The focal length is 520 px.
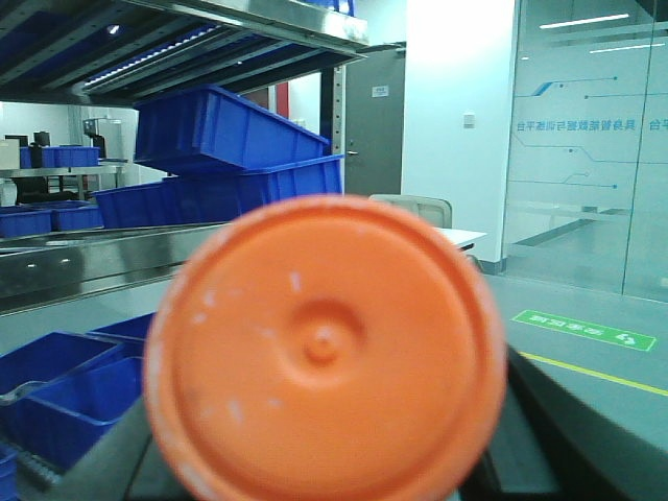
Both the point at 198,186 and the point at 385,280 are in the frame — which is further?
the point at 198,186

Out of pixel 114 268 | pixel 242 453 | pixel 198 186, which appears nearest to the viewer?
pixel 242 453

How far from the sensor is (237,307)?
80 mm

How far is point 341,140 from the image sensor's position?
1.479 meters

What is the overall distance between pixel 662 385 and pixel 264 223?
3.388 metres

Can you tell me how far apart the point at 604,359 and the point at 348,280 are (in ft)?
11.882

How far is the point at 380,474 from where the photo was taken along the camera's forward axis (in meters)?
0.072

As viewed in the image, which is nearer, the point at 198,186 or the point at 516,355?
the point at 516,355

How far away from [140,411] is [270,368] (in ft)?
0.101

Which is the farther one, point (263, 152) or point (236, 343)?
point (263, 152)

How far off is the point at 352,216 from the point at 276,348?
24 mm

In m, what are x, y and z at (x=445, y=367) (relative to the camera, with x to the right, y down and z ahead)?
(0.016, 0.020, 0.076)

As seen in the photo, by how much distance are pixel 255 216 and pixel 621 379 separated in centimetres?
338.2

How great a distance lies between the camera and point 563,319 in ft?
12.926

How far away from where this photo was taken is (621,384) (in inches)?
113.34

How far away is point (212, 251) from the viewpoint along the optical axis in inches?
3.27

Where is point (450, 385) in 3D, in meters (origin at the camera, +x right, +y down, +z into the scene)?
(0.017, 0.022, 0.075)

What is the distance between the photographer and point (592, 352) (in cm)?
332.0

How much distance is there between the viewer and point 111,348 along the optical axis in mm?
1876

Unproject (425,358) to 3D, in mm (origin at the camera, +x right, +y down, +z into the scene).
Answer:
(14, 19, 77)

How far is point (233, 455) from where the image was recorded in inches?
2.86

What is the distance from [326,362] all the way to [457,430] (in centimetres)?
2.1

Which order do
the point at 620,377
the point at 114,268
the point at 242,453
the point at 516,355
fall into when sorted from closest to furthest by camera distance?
the point at 242,453 → the point at 516,355 → the point at 114,268 → the point at 620,377
